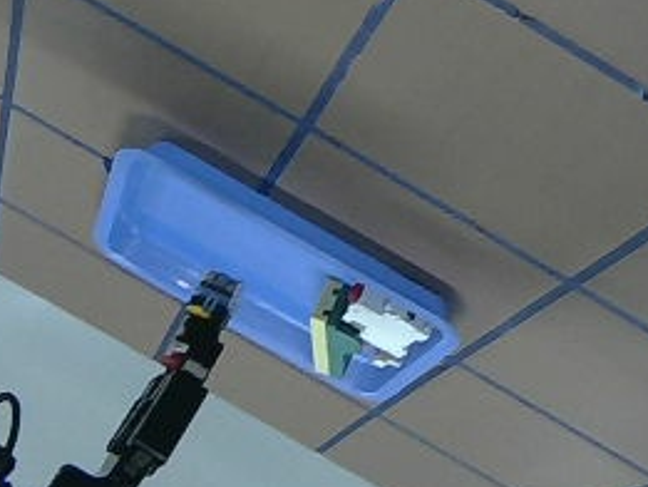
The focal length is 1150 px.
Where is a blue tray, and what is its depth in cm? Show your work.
Pixel: (177, 222)
Opposite edges: (107, 182), (430, 366)
Apparent size = √((430 - 107)² + (366 - 182)²) = 372 px
Physical size ≈ 33.2 cm
Depth = focal length × physical size / apparent size = 1150 × 33.2 / 372 = 102.6 cm
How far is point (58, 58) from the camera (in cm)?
93.7
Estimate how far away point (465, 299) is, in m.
0.980
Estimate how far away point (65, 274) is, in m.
1.341
